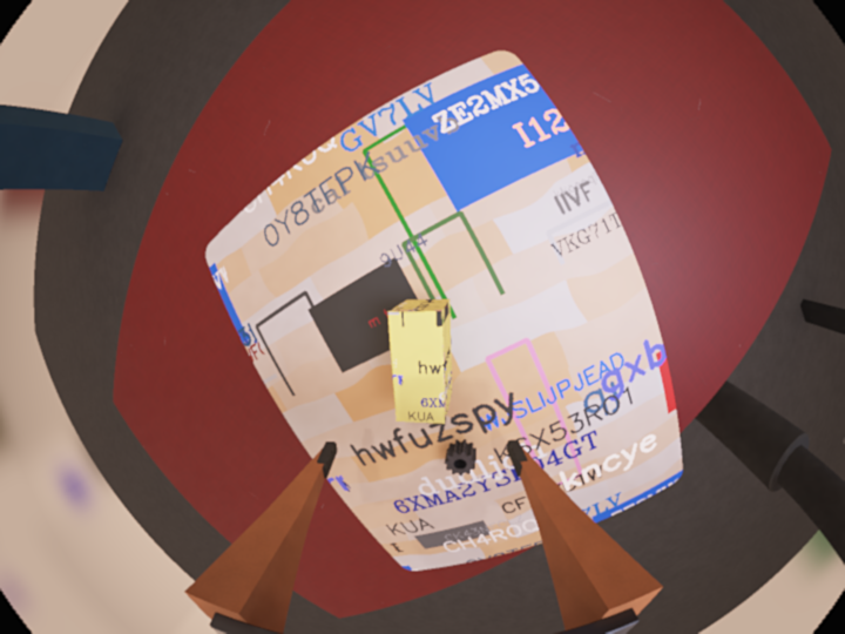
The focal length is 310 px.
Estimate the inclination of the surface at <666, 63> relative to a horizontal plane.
0°

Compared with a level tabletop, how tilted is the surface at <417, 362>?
0°

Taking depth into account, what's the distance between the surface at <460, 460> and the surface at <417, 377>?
11 centimetres

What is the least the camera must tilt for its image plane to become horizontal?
15°

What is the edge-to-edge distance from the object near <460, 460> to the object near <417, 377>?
4 centimetres

